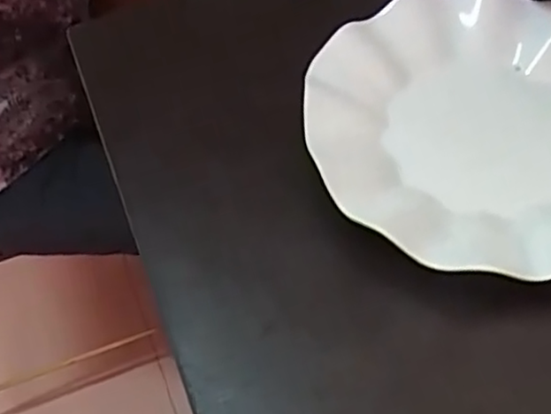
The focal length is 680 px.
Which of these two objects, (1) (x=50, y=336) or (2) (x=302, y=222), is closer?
(2) (x=302, y=222)

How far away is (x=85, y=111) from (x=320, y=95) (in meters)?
0.450

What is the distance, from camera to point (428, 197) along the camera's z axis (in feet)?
1.118

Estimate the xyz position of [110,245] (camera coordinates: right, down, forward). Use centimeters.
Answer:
(-18.2, 4.2, 75.5)

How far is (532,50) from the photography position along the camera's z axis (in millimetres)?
382

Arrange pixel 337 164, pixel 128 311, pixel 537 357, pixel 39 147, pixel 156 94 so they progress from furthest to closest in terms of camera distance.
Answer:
pixel 128 311 → pixel 39 147 → pixel 156 94 → pixel 337 164 → pixel 537 357

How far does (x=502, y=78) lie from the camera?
378mm

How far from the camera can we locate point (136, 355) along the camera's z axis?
103.0 cm

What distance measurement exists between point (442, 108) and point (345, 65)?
0.059 m

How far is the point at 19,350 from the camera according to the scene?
116.0cm

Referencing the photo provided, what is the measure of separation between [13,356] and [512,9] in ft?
3.381

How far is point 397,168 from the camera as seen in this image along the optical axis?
0.354 metres

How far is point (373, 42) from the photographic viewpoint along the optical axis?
15.08 inches

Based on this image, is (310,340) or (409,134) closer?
(310,340)

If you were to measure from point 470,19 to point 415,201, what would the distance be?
0.129m

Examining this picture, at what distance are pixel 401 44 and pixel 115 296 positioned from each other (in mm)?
864

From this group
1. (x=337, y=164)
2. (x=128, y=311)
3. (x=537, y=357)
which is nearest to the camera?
(x=537, y=357)

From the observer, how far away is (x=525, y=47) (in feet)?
1.256

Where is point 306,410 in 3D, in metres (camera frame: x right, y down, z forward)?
(0.014, 0.090, 0.300)

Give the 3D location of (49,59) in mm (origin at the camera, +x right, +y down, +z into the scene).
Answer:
(-236, -154, 707)

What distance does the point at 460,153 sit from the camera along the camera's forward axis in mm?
354

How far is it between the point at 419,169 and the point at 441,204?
0.081 feet

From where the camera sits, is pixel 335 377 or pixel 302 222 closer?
pixel 335 377
